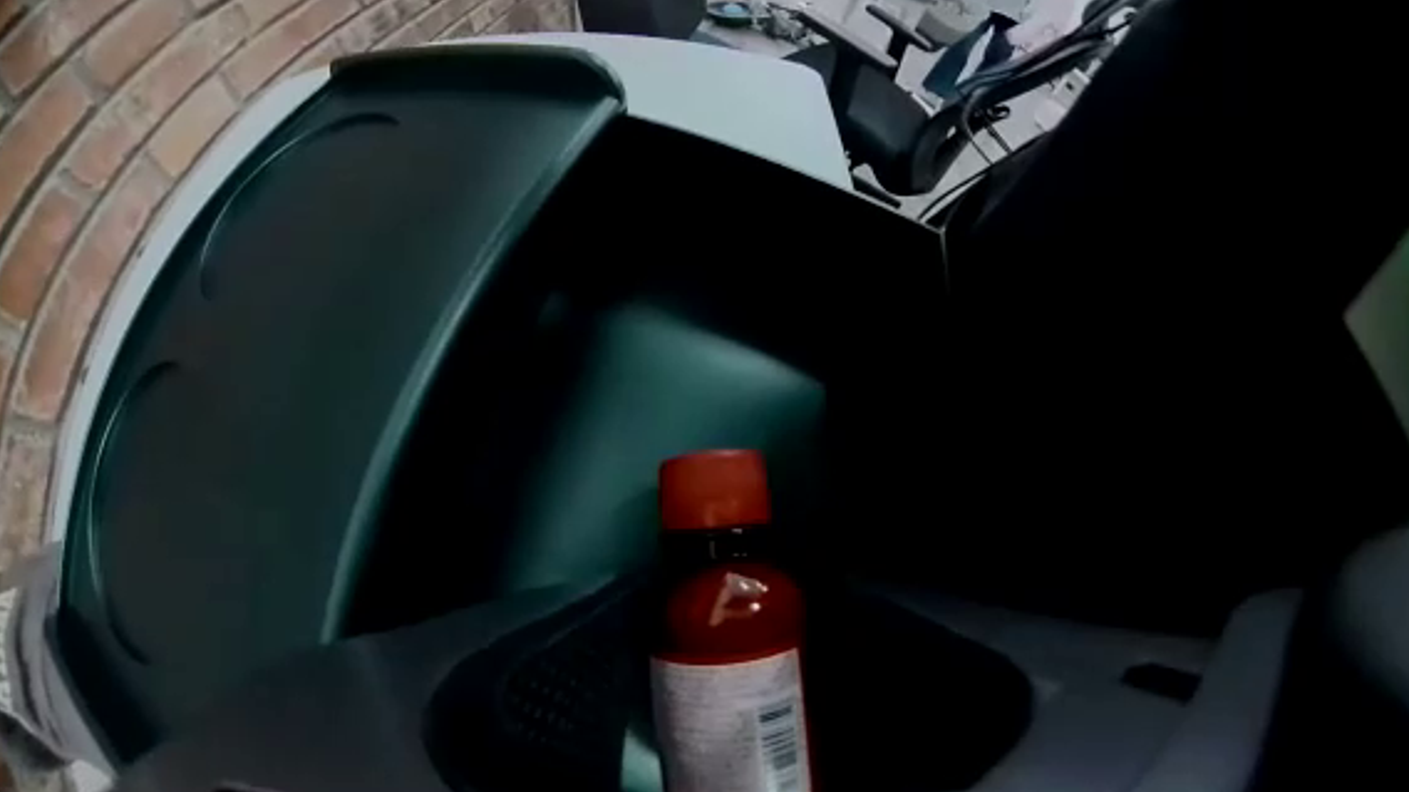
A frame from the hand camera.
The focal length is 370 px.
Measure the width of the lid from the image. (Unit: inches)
0.7 inches.
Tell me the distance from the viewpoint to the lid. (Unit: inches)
3.3 inches.
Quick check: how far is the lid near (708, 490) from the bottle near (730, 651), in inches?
1.4 inches.
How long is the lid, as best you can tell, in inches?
1.0 inches.
